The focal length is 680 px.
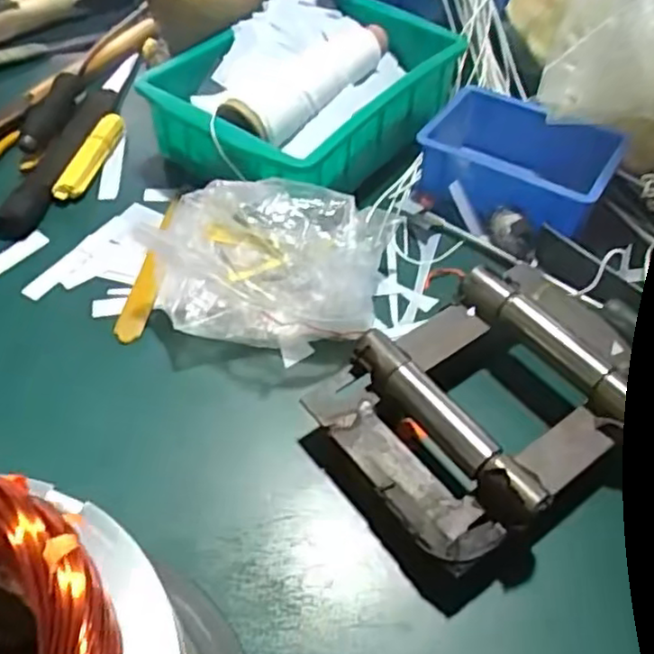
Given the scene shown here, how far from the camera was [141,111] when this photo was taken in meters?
0.631

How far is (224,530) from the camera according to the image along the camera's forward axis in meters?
0.384

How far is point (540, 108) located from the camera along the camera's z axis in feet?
1.764

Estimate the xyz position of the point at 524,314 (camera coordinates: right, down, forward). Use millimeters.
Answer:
(123, -8, 422)

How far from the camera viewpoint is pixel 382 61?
23.20 inches

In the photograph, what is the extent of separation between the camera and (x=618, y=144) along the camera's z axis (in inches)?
20.27

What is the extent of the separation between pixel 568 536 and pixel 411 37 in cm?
44.0

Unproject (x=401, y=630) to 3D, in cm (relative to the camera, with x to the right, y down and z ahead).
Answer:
(3.8, 15.6, 34.9)

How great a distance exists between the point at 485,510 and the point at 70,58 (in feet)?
1.938

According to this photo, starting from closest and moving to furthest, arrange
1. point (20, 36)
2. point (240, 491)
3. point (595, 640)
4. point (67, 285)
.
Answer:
point (595, 640) → point (240, 491) → point (67, 285) → point (20, 36)

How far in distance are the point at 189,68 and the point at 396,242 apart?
0.227 meters

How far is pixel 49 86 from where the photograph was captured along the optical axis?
2.039 ft

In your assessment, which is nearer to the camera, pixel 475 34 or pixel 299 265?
pixel 299 265

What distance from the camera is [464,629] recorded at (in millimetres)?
349

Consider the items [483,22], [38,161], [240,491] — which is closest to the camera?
[240,491]

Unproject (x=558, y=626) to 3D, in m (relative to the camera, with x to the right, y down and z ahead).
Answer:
(0.119, 0.154, 0.349)

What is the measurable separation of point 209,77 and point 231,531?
367 millimetres

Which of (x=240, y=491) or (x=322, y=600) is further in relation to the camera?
(x=240, y=491)

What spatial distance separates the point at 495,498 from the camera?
0.348 metres

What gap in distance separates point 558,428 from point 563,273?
0.519ft

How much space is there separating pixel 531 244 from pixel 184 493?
30.1 centimetres

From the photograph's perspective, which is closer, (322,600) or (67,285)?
(322,600)

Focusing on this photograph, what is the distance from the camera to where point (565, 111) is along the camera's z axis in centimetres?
52.6
